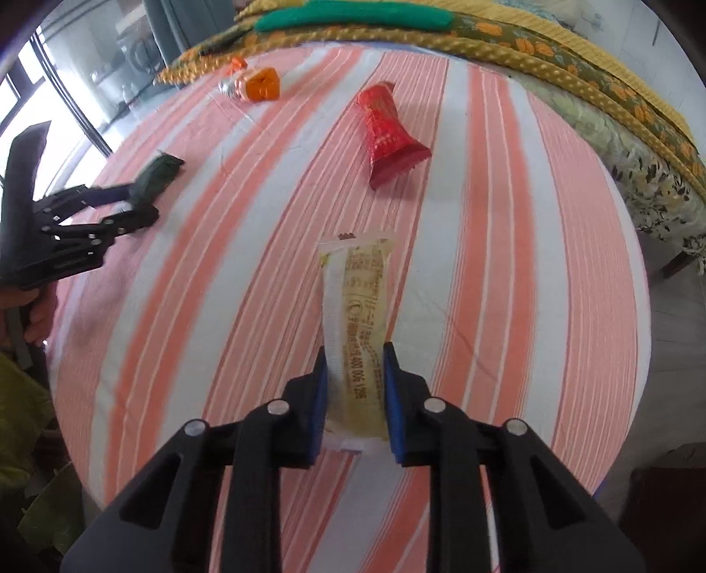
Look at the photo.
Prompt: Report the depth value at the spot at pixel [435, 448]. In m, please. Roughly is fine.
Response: It's about 0.06 m away.

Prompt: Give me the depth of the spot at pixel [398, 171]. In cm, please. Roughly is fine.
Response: Roughly 15 cm from the viewpoint.

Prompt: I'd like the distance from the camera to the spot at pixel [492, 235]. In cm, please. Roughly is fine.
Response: Approximately 15 cm.

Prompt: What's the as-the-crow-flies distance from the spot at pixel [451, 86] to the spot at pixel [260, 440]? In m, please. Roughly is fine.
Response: My estimate is 0.34 m.

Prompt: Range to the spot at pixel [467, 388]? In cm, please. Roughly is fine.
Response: Looks like 12 cm.

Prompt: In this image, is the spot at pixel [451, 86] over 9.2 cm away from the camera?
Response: yes

